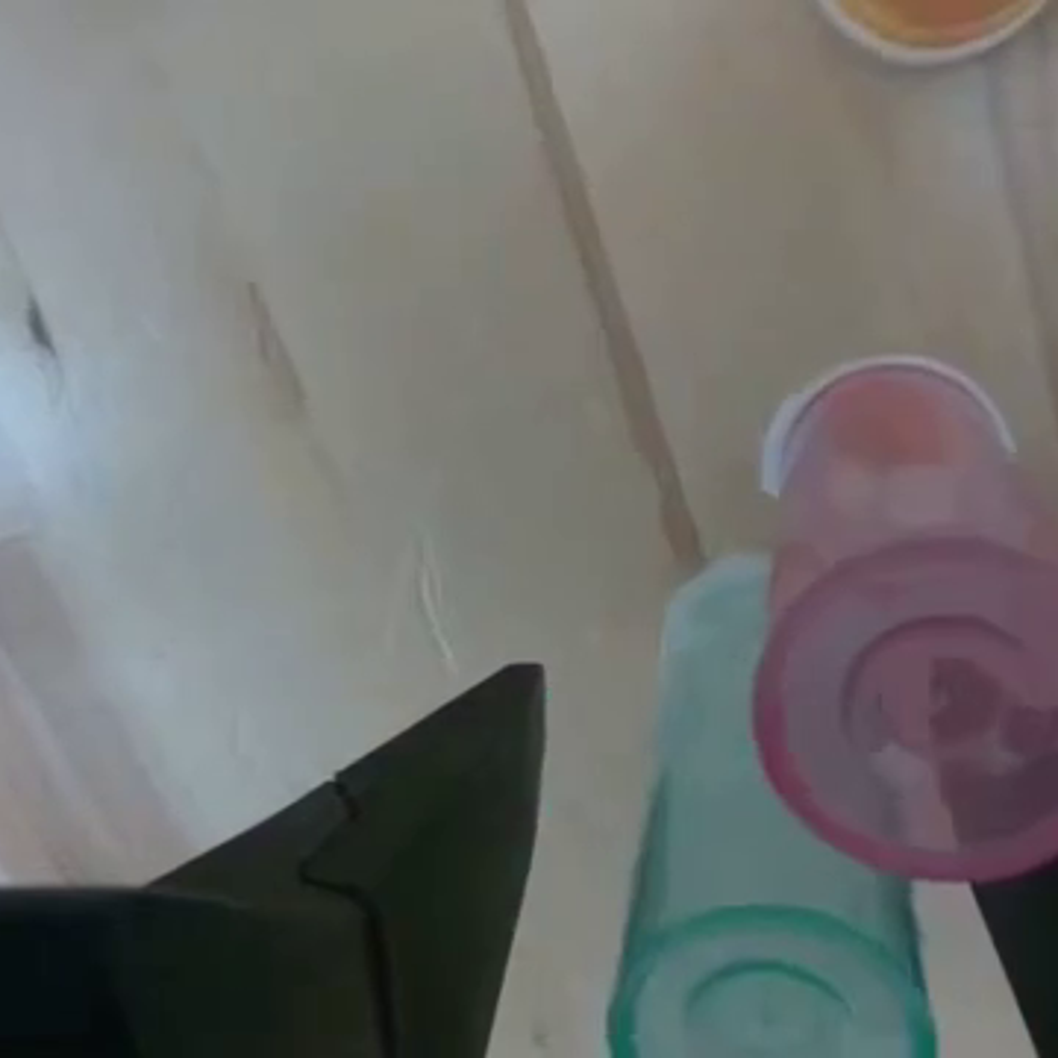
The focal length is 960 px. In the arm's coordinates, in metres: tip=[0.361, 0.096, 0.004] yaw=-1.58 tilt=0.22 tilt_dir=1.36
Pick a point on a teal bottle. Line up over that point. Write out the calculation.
Teal bottle: at (765, 886)
Spot straight below the gripper: (743, 696)
Gap right in the image ~ 0.006 m
Gap up in the image ~ 0.007 m (measured parallel to the ground, though from here the point appears below the landing spot)
Image right, in the arm's axes = (cos(yaw), sin(yaw)) = (cos(-1.58), sin(-1.58)) = (-0.009, -1.000)
Image up, in the arm's axes = (-sin(yaw), cos(yaw)) = (1.000, -0.009)
Move = gap right * image right + gap up * image up = 0.006 * (-0.009, -1.000) + 0.007 * (1.000, -0.009) = (0.007, -0.006) m
New position = tip + move = (0.361, 0.096) + (0.007, -0.006) = (0.368, 0.090) m
Distance to move = sqrt(0.007**2 + (-0.006)**2) = 0.009 m
Lined up already (within 0.02 m)? 0.009 < 0.02, so yes
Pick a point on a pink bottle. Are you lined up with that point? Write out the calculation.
Pink bottle: at (941, 662)
Spot straight below the gripper: (743, 696)
Gap right in the image ~ 0.016 m
Gap up in the image ~ 0.027 m
Image right, in the arm's axes = (cos(yaw), sin(yaw)) = (cos(-1.58), sin(-1.58)) = (-0.009, -1.000)
Image up, in the arm's axes = (-sin(yaw), cos(yaw)) = (1.000, -0.009)
Move = gap right * image right + gap up * image up = 0.016 * (-0.009, -1.000) + 0.027 * (1.000, -0.009) = (0.027, -0.016) m
New position = tip + move = (0.361, 0.096) + (0.027, -0.016) = (0.388, 0.080) m
Distance to move = sqrt(0.027**2 + (-0.016)**2) = 0.031 m
Lined up (within 0.02 m)? 0.031 >= 0.02, so no
